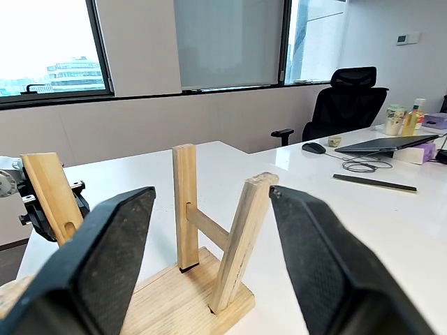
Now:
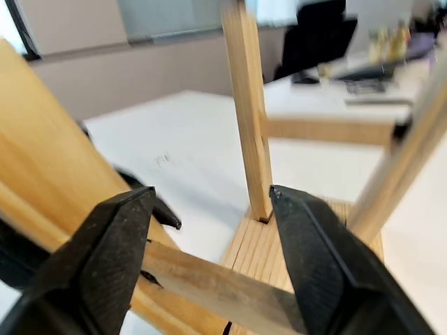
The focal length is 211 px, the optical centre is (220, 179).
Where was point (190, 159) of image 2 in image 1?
[202, 201]
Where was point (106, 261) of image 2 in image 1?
on the gripper
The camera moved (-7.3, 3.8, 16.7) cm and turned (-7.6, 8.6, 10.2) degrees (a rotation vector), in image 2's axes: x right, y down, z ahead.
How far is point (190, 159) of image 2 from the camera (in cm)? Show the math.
In image 1: (202, 201)
Lens distortion: small
With the camera's turn undone = (202, 201) rotated by (7.6, -8.6, -10.2) degrees = (172, 179)
Disparity in y = 179 - 159 = 20 px
Pixels from centre = 179 - 179 = 0 px
Depth = (focal length * move down - pixels from centre * move ahead) / disparity = (211 * 3.8 - 0 * 16.7) / 20 = (801.8 - 0) / 20 = 801.8 / 20 = 40.1 cm
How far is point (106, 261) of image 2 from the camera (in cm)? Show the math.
In image 1: it moves with the camera, so can't triangulate
Estimated depth ~ 6.1 cm
